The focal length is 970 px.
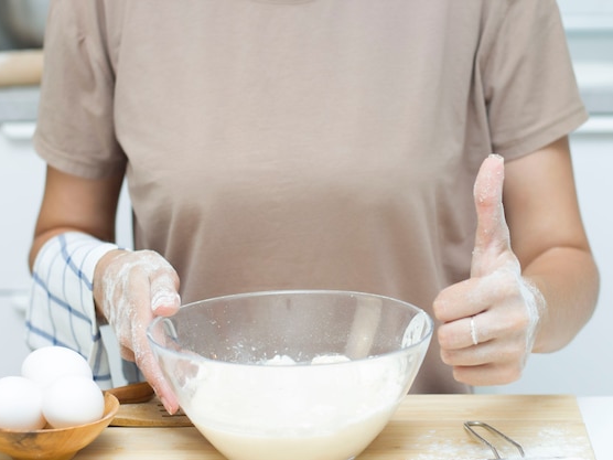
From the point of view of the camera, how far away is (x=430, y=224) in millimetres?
1052

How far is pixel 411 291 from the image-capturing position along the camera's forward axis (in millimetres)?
1060

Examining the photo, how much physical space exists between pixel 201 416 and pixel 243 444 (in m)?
0.04

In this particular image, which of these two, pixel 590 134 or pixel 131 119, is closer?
pixel 131 119

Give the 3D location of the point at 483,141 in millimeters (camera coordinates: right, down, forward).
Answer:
(195, -97, 1070)

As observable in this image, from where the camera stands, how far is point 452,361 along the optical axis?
0.76 metres

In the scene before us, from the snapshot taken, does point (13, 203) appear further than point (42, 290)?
Yes

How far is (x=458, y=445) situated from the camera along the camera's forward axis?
760 millimetres

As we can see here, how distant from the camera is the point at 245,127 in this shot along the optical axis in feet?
3.35

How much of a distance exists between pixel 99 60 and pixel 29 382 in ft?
1.48

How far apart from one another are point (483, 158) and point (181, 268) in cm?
36

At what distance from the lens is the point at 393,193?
101 cm

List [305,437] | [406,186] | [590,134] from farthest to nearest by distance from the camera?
[590,134]
[406,186]
[305,437]

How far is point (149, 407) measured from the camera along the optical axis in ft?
2.73

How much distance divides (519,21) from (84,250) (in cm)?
51

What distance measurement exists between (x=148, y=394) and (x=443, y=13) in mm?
497

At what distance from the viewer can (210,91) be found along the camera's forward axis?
40.8 inches

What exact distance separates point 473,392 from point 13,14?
1.25m

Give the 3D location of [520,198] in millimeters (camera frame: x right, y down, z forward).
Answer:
(230, -34, 1043)

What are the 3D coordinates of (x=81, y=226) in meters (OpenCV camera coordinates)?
(-0.26, 0.00, 1.13)

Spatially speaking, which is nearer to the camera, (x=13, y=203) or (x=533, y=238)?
(x=533, y=238)

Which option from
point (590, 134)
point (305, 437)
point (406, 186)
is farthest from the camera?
point (590, 134)

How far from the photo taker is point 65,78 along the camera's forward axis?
110 cm
